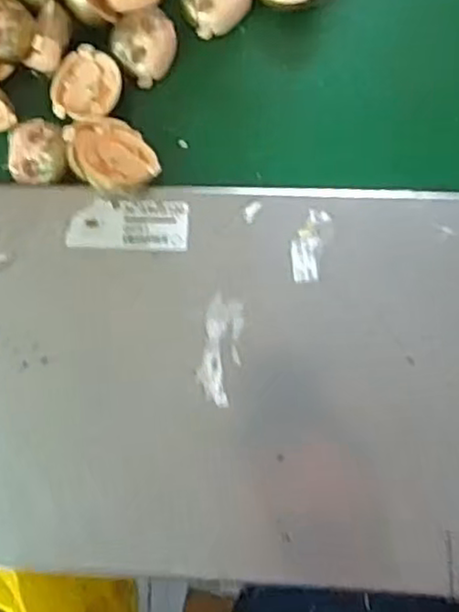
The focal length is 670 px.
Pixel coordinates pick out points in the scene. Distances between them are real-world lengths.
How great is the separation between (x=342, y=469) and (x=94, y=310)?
18.1 centimetres

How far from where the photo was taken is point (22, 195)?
0.438 m

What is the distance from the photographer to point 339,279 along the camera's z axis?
0.425 meters

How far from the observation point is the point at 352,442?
0.416m

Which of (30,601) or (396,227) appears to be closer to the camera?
(396,227)

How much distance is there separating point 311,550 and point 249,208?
209 millimetres

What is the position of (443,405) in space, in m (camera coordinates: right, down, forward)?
(0.129, 0.059, 0.417)

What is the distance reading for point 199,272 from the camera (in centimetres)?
42.8

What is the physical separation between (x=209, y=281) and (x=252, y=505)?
0.137m

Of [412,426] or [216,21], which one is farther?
[216,21]

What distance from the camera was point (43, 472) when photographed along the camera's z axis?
1.372ft

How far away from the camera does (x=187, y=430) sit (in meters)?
0.418

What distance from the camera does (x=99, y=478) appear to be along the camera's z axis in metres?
0.416

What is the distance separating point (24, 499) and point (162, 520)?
0.282ft

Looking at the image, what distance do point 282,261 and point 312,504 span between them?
5.80 inches

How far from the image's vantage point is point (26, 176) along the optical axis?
0.450 metres

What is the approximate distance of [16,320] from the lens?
1.408ft

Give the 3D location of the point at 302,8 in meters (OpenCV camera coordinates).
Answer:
(0.051, -0.207, 0.458)

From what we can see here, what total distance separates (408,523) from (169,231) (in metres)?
0.227

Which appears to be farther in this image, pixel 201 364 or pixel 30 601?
pixel 30 601

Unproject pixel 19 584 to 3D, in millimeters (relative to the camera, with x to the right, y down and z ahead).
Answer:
(-151, 199, 493)
